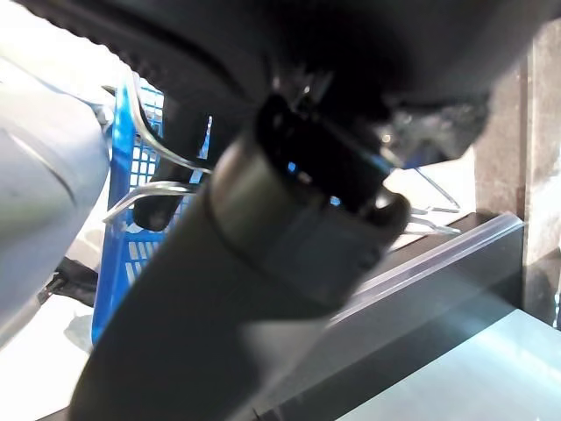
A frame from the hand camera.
<question>Estimate the camera's range to point (72, 295).</question>
<answer>Around 50.9 centimeters</answer>
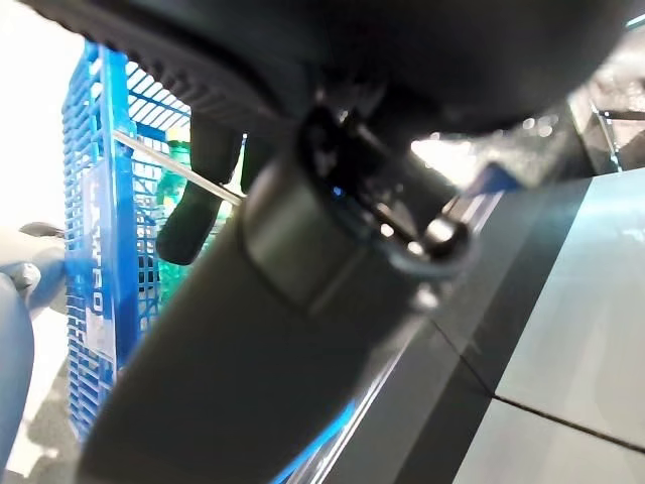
<question>Estimate the camera's range to point (57, 129).</question>
<answer>Around 43.6 centimeters</answer>
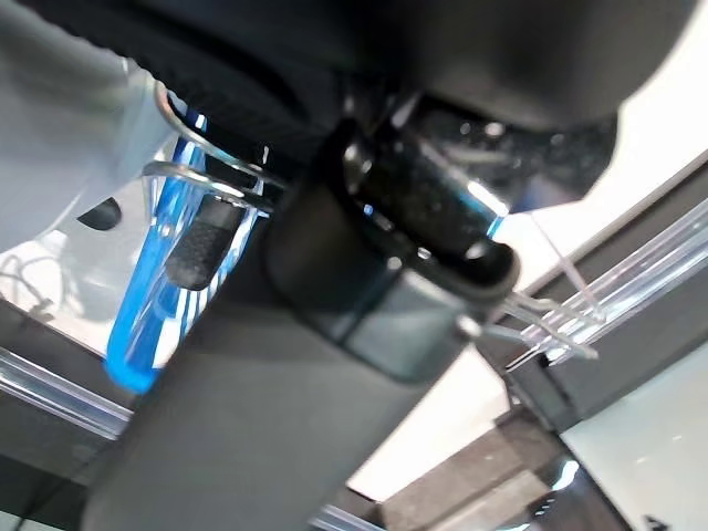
<question>Estimate the camera's range to point (100, 441).</question>
<answer>Around 54.0 centimeters</answer>
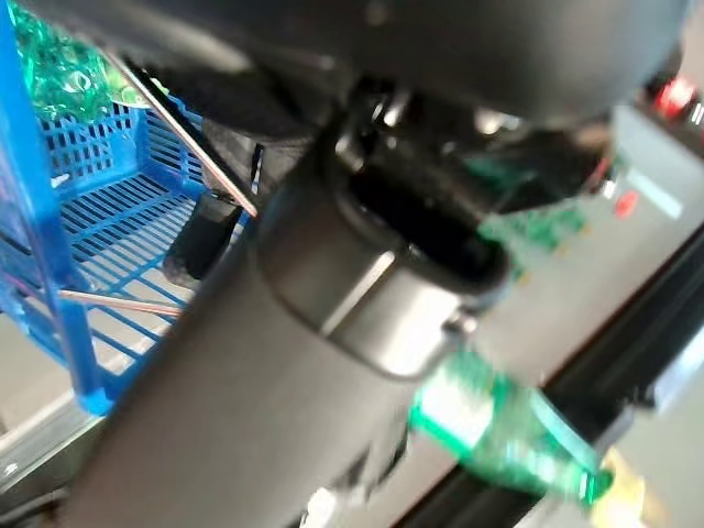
<question>Estimate the camera's range to point (461, 471).</question>
<answer>Around 49.3 centimeters</answer>
